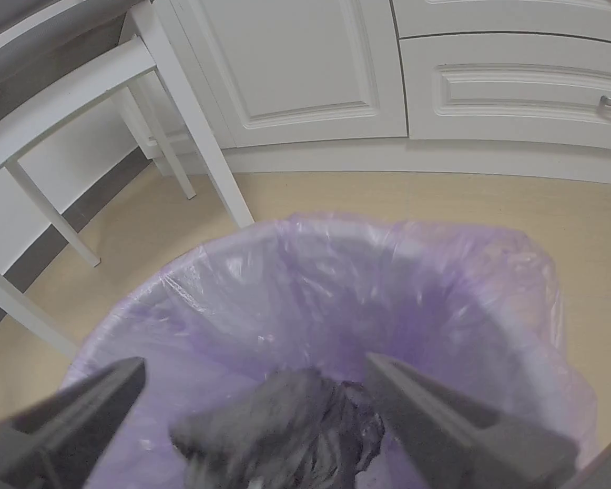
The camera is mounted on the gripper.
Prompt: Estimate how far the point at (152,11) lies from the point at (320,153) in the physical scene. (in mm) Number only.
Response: 443

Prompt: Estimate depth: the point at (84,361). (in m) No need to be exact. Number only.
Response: 0.12

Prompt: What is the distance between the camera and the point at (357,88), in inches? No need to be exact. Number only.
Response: 18

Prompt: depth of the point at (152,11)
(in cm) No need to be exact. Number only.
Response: 19

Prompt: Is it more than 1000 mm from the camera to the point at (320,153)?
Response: Nope

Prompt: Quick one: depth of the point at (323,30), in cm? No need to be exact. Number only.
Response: 38

